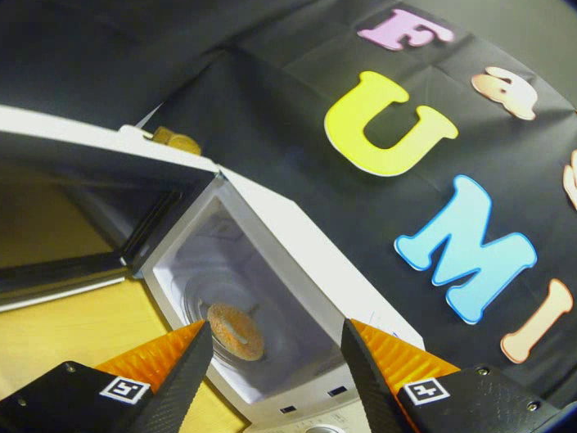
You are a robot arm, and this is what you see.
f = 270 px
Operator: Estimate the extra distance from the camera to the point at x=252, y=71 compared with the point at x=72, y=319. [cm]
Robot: 57.7
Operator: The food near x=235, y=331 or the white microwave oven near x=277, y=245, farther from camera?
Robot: food
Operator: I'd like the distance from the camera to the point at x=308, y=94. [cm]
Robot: 72.0
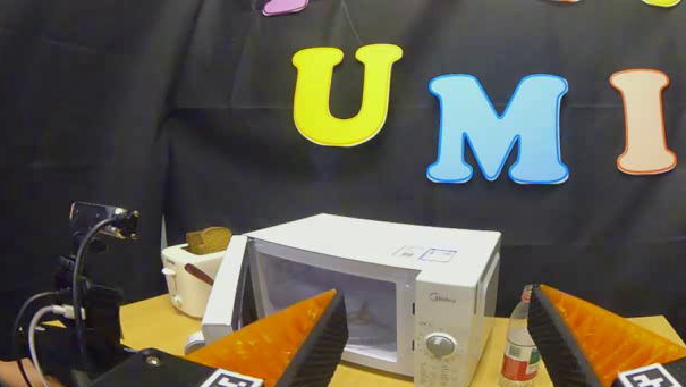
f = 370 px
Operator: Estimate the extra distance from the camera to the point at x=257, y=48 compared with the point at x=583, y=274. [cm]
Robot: 34.8
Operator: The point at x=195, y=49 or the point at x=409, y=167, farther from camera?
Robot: point at x=195, y=49
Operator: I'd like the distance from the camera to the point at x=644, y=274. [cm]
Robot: 63.8
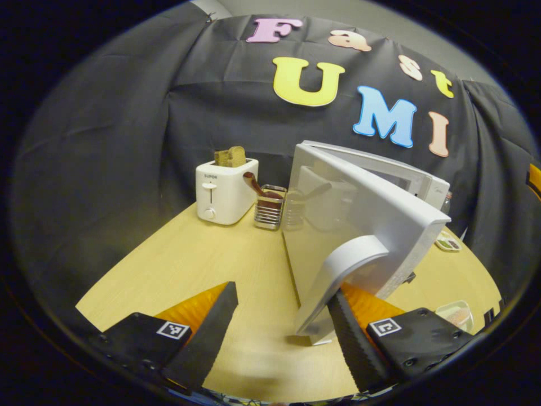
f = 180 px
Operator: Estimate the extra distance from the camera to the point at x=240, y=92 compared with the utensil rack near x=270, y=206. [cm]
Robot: 18.7
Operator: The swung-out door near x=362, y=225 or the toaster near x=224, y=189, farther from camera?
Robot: toaster
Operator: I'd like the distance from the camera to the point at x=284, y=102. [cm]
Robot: 71.2
